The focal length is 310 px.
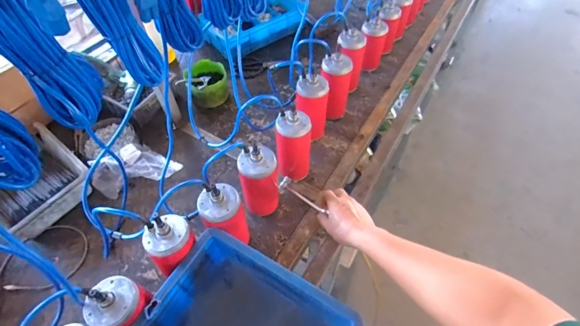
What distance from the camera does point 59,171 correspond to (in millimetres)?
773

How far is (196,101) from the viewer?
0.903 m

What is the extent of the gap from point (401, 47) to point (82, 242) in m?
1.106

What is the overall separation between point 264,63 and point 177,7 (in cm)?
53.8

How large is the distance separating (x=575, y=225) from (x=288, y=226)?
5.089 feet

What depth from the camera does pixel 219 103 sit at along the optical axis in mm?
890

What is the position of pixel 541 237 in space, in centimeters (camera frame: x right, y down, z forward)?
(113.2, 33.6, 140.8)

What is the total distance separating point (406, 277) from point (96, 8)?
544 mm

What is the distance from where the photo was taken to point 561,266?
4.475 ft

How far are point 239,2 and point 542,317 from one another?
0.637 m

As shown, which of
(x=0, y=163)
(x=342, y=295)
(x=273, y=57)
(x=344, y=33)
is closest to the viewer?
(x=0, y=163)

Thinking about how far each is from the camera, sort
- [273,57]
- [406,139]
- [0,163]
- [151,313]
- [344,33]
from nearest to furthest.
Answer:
1. [0,163]
2. [151,313]
3. [344,33]
4. [273,57]
5. [406,139]

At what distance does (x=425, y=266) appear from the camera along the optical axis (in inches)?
17.35

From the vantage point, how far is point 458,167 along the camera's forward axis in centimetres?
159.8

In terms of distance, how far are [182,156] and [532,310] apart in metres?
0.748

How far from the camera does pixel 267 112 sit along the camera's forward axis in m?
0.894

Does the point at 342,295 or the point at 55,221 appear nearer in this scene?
the point at 55,221

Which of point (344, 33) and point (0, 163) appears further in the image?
point (344, 33)

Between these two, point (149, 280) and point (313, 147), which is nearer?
point (149, 280)

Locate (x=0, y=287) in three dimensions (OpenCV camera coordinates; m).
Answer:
(-0.577, 0.247, 0.622)

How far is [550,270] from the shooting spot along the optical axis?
1.343 metres

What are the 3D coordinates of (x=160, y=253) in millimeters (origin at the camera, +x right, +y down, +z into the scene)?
(-204, 143, 492)

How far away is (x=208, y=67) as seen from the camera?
926 millimetres
